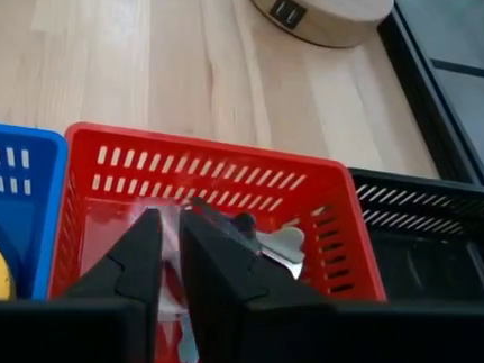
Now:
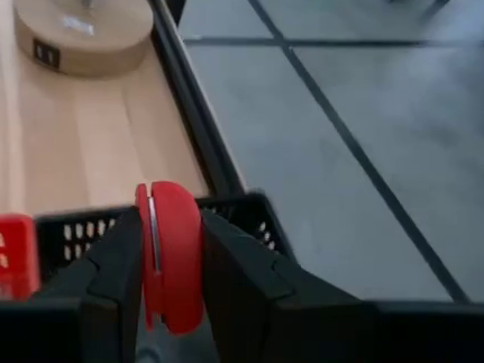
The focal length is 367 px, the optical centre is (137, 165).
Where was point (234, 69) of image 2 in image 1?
hidden
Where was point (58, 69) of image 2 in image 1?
[292, 29]
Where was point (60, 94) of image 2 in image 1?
[292, 56]
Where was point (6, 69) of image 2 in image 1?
[240, 19]
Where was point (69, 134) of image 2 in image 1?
[305, 97]
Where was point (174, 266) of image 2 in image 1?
moved
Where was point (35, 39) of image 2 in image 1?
out of view
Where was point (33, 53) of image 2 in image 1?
[270, 8]
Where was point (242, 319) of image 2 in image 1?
on the gripper
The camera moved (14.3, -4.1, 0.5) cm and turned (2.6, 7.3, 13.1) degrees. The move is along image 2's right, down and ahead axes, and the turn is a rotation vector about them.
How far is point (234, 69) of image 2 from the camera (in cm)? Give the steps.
Match in image 1: hidden, so can't triangulate
Estimated depth ≈ 185.0 cm
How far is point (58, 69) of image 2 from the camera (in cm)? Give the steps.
Match in image 1: (292, 29)
Lens distortion: small
Without the rotation = (292, 29) rotated by (-2.6, -7.3, -13.1) degrees = (207, 28)
Disparity in x = 207 − 58 = 149 px
Pixels from centre = 207 − 137 = 70 px
Depth = (focal length × move right − pixels from centre × move ahead) ÷ disparity = (367 × 14.3 − 70 × 0.5) ÷ 149 = (5248.1 − 35) ÷ 149 = 5213.1 ÷ 149 = 35.0 cm
